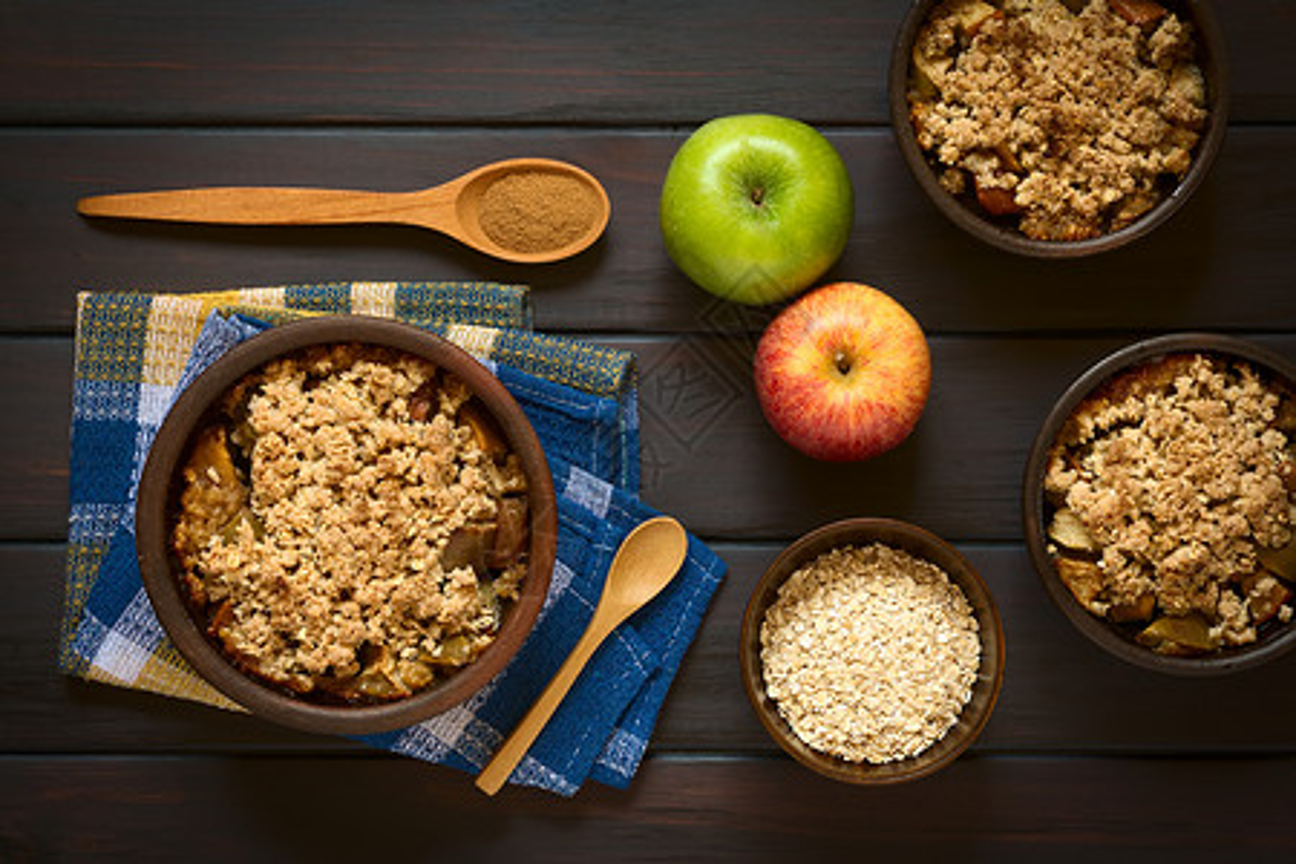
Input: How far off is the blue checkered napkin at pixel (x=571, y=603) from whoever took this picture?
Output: 774 mm
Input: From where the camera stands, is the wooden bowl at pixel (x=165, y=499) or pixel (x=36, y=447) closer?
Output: The wooden bowl at pixel (x=165, y=499)
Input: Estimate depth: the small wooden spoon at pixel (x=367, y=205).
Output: 781 mm
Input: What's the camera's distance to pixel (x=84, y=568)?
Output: 777 mm
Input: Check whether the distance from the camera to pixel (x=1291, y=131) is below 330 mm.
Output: No
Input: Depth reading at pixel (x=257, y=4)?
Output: 790 mm
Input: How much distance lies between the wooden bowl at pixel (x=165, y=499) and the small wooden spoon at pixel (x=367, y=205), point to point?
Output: 168 mm
